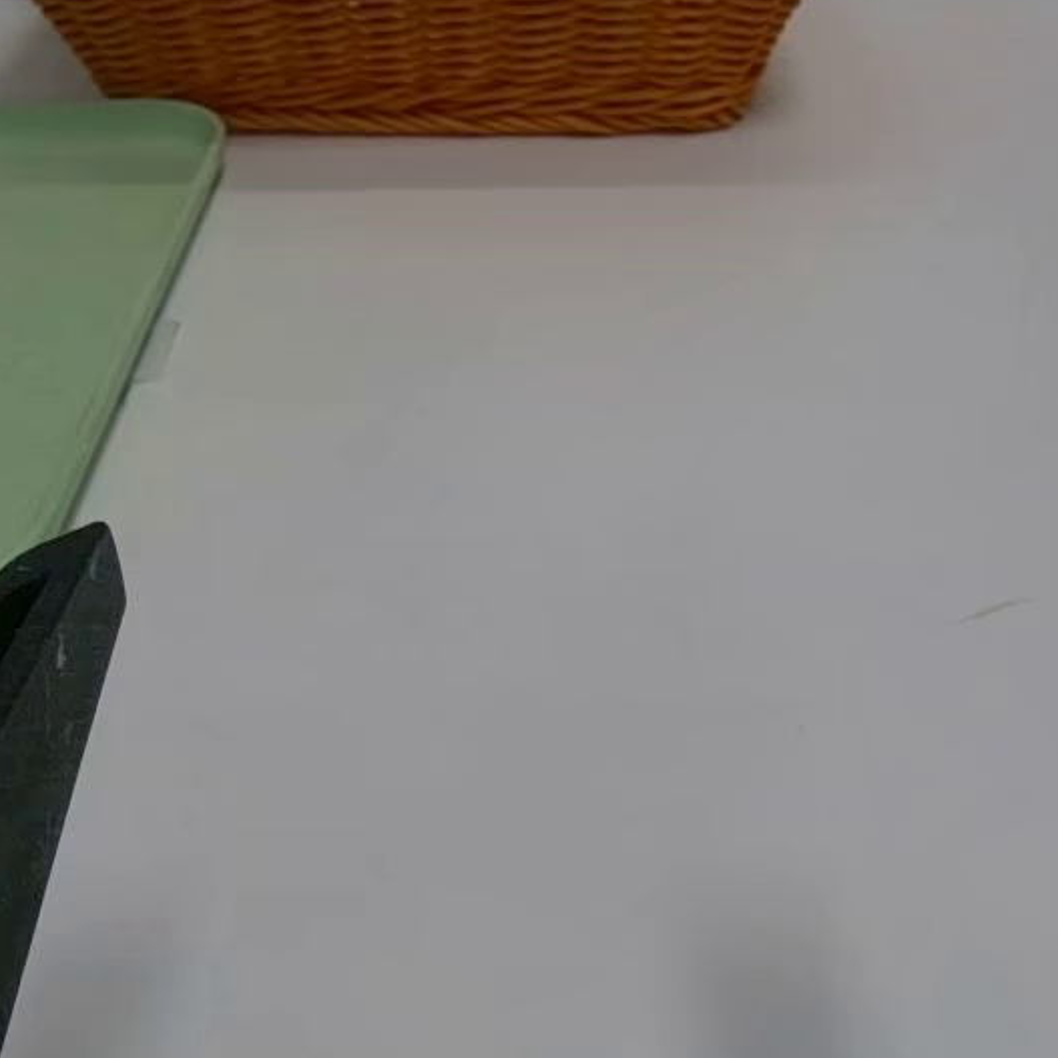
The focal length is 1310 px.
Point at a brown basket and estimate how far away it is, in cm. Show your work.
Position in the image: (374, 13)
Endpoints: (43, 12), (791, 12)
Size in the image = 791 - 43 = 748 px
Physical size ≈ 24.3 cm
Depth = focal length × physical size / size in the image = 1310 × 24.3 / 748 = 42.6 cm
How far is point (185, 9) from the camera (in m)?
0.419
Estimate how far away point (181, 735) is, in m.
0.241
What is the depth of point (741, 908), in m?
0.209
